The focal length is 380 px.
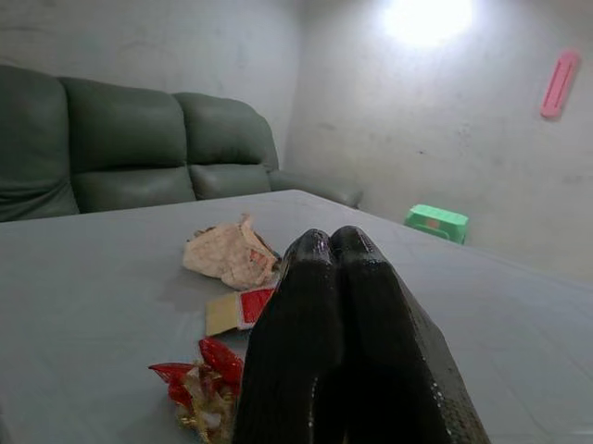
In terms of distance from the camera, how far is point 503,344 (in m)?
0.444

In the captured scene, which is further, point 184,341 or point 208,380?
point 184,341

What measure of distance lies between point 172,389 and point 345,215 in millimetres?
653

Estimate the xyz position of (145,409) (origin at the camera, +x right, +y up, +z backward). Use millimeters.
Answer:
(-108, -140, -273)

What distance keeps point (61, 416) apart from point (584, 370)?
1.681 ft

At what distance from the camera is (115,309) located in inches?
15.15

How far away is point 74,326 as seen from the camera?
0.348 metres

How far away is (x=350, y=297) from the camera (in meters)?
0.066

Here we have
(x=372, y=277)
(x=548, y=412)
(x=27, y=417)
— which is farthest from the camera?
(x=548, y=412)

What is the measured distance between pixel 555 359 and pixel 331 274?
49.1cm

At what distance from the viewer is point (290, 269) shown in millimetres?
68

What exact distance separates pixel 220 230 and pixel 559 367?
16.45 inches

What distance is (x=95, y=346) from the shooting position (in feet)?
1.076

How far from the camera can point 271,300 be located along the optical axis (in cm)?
6.8

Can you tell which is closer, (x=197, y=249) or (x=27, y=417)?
(x=27, y=417)

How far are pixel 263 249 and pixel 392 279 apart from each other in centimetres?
38.7

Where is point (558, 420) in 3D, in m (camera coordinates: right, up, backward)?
(0.237, -0.182, -0.336)

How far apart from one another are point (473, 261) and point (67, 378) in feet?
2.387

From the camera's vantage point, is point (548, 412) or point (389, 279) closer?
point (389, 279)

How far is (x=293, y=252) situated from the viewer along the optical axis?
7.8 centimetres

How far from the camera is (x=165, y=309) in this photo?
398mm

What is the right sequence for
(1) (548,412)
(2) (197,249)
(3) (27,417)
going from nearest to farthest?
(3) (27,417)
(1) (548,412)
(2) (197,249)

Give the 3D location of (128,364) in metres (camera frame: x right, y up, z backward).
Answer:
(-0.138, -0.123, -0.312)
